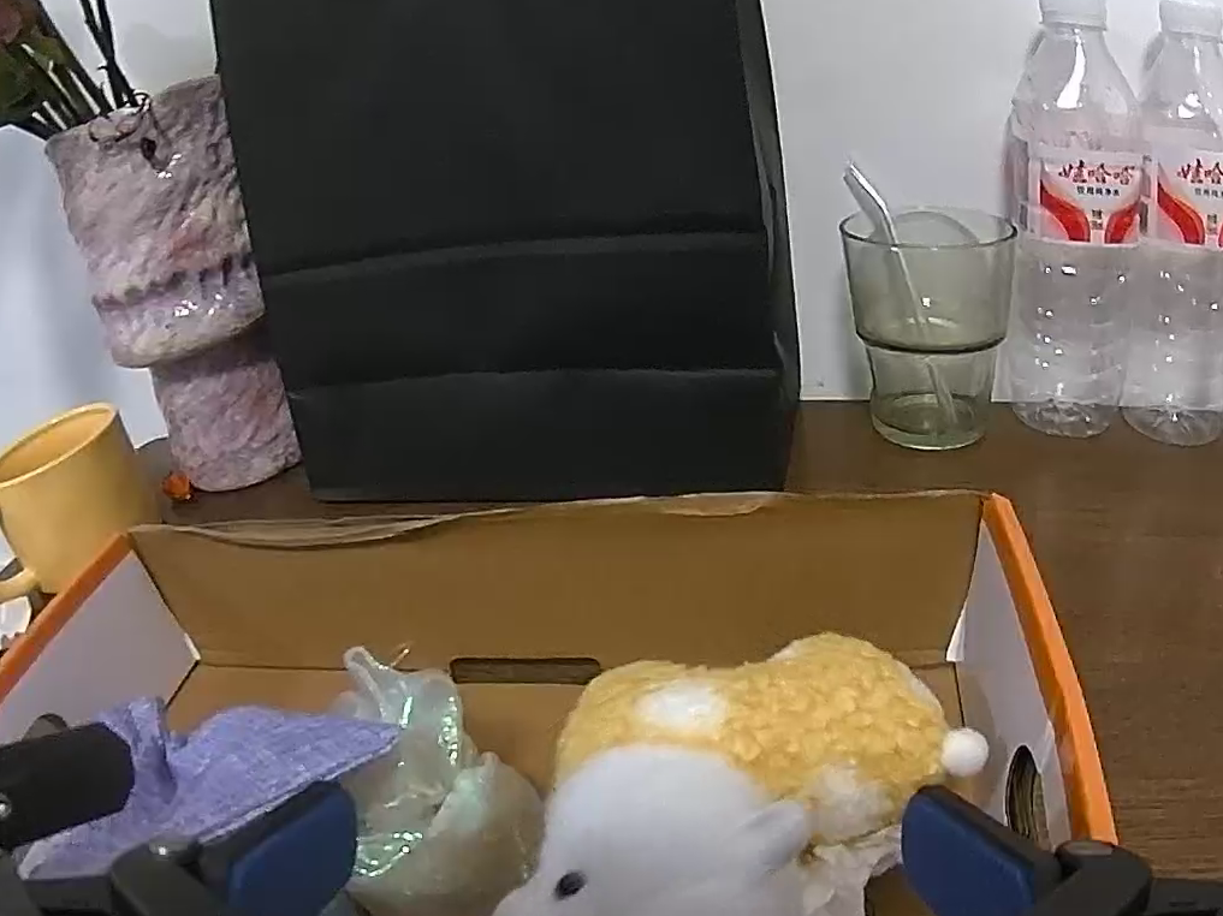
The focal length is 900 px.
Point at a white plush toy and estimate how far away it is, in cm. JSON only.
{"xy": [720, 819], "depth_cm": 16.9}
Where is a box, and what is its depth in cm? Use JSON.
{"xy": [512, 602], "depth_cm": 31.2}
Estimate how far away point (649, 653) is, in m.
0.317
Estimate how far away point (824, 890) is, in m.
0.201
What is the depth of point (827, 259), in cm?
45.2
